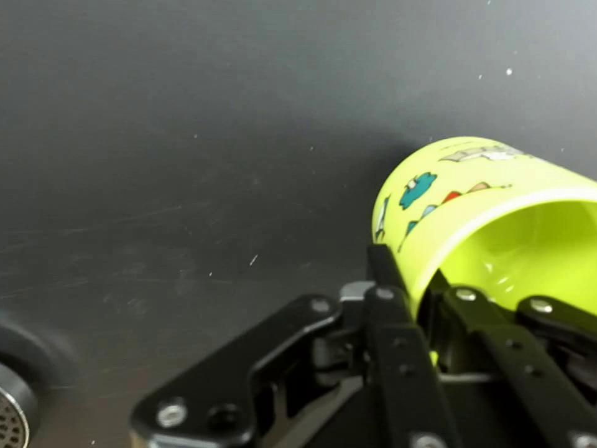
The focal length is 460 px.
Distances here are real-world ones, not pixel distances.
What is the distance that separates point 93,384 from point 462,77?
1.028ft

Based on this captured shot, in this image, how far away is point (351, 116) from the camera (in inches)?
9.66

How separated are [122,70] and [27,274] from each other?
5.84 inches

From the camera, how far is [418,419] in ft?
0.24

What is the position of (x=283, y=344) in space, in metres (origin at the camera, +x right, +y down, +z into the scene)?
(-0.003, 0.027, 0.104)

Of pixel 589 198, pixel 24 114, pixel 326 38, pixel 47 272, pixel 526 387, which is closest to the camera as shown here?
pixel 526 387

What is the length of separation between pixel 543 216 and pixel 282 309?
5.56 inches

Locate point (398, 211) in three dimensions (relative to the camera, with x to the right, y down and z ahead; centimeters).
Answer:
(3.8, -0.5, 17.3)

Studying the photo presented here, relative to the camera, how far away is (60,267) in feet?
0.97

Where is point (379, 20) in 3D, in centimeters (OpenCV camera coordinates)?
(4.0, -10.1, 22.6)

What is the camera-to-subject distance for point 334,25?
22.8 cm

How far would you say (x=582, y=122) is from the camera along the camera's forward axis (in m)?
0.24

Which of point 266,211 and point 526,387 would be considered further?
point 266,211

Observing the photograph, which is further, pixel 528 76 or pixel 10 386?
pixel 10 386

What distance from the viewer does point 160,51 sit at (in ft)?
0.78

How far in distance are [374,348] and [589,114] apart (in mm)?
214

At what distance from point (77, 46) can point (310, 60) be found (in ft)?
0.39

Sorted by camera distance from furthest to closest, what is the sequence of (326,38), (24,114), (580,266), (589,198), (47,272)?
(47,272) → (24,114) → (326,38) → (580,266) → (589,198)

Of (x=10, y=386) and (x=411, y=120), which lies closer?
(x=411, y=120)

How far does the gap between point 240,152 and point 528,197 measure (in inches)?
6.55

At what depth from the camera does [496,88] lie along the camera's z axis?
23.4cm

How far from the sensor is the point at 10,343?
0.32 m

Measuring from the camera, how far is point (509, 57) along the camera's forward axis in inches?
8.98
